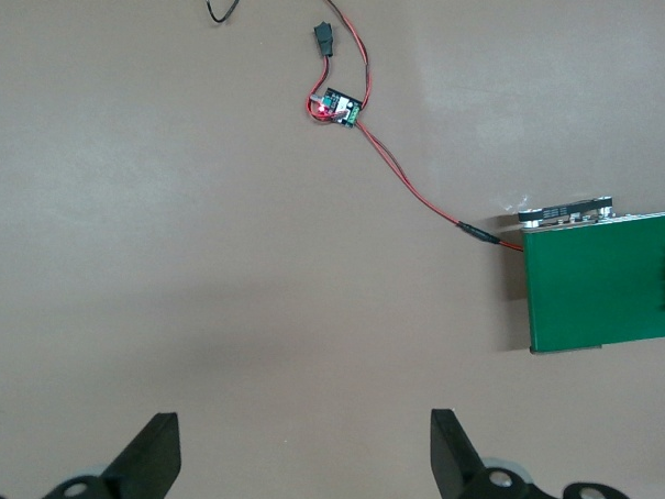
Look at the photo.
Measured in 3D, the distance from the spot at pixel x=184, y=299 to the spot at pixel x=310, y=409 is 24 cm.
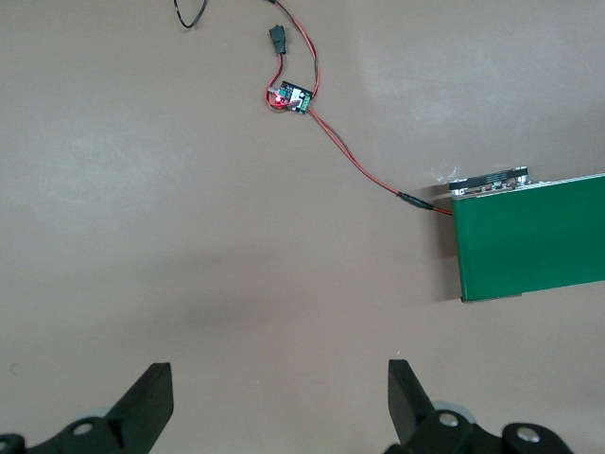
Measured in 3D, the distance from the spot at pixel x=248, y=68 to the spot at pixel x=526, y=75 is 41 cm.
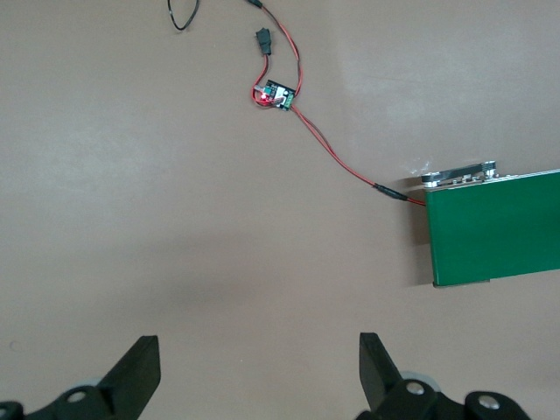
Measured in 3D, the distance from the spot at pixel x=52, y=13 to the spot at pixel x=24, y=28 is 5 cm.
